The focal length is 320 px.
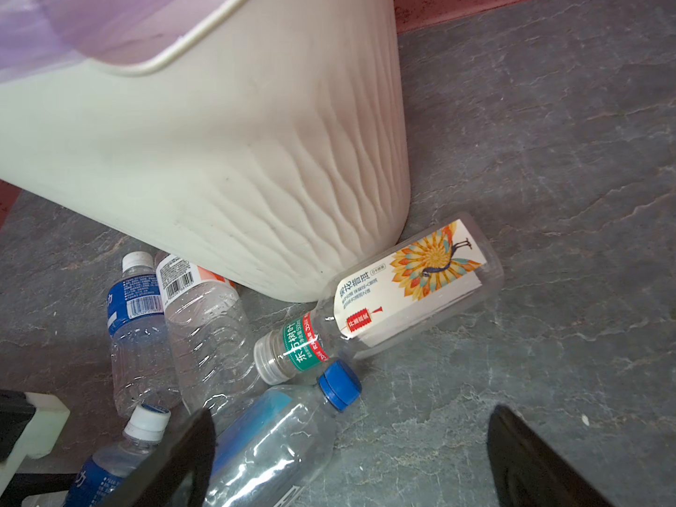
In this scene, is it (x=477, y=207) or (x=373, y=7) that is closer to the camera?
(x=373, y=7)

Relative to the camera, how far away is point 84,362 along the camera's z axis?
38.9 centimetres

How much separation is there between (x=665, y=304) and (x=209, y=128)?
318mm

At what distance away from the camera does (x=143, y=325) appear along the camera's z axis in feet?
1.00

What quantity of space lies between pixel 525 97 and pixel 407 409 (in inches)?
12.48

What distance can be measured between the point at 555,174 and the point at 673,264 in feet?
0.35

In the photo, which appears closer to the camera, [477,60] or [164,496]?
[164,496]

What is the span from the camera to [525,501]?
0.08 m

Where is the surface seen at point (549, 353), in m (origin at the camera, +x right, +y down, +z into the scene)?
(0.163, 0.072, 0.239)

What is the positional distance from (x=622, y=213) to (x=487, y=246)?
14.1 cm

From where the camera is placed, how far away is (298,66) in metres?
0.12

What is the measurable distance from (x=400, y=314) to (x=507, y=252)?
12.3cm

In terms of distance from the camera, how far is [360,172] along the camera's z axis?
0.20 meters

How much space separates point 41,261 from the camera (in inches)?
19.49

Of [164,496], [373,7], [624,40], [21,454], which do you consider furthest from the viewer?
[624,40]

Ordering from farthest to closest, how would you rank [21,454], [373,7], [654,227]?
[654,227], [21,454], [373,7]

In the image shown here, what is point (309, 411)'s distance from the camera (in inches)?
9.11

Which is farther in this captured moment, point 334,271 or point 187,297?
point 187,297

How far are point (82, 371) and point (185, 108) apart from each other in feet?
1.35

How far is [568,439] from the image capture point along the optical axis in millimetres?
217

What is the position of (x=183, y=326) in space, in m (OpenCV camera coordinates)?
(-0.136, 0.060, 0.286)

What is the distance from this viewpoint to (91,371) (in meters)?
0.38

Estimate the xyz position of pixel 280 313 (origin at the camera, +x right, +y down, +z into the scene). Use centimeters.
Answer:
(-5.9, 5.8, 33.0)
